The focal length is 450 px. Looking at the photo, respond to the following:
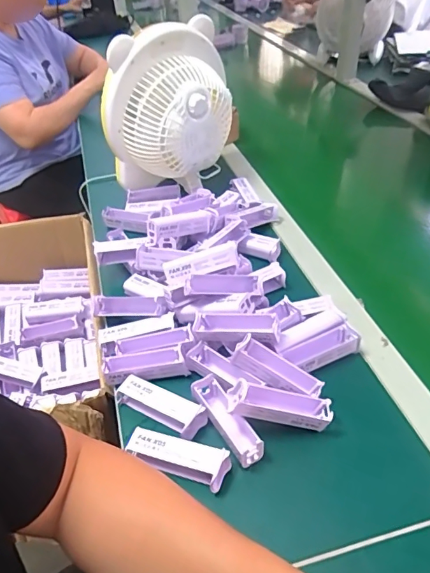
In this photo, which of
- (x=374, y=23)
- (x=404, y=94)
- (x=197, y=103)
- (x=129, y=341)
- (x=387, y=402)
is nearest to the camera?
(x=387, y=402)

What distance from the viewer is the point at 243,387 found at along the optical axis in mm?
463

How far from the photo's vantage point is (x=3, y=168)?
1351 millimetres

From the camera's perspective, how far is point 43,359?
728mm

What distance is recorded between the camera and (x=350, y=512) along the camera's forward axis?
0.43 metres

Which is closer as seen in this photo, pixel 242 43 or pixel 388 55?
pixel 388 55

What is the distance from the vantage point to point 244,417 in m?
0.47

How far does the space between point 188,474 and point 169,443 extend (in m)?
0.04

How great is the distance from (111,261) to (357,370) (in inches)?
14.92

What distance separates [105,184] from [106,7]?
5.521ft

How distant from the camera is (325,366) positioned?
0.55m

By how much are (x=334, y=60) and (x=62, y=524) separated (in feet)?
4.85

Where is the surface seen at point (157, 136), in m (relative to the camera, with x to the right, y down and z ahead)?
(-0.097, -0.250, 0.755)

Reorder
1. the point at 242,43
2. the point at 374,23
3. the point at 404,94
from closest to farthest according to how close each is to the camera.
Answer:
the point at 404,94, the point at 374,23, the point at 242,43

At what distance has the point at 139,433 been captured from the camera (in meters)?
0.47

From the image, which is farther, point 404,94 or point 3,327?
point 404,94

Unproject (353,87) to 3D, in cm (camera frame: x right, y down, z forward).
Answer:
(37.4, -54.0, 125.7)

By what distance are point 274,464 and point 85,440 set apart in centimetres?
19.1

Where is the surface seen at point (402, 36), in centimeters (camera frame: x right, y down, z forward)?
(57.9, -77.4, 143.9)

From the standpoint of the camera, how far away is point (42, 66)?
1.34m

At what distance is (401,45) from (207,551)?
1583 millimetres

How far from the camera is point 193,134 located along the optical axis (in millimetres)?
746

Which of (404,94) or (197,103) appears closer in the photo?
(197,103)
